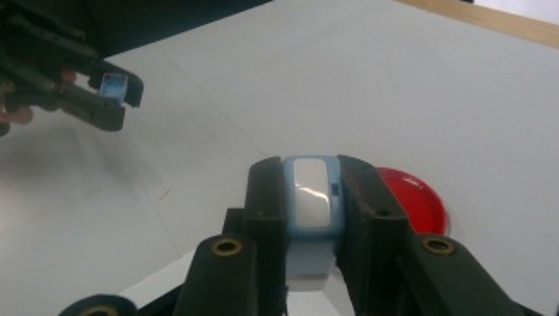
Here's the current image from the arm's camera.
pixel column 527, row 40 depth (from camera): 41 centimeters
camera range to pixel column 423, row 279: 6 centimeters
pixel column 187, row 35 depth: 49 centimeters
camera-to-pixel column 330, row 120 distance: 32 centimeters
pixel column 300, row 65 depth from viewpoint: 40 centimeters
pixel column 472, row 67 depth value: 35 centimeters
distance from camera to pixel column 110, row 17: 105 centimeters
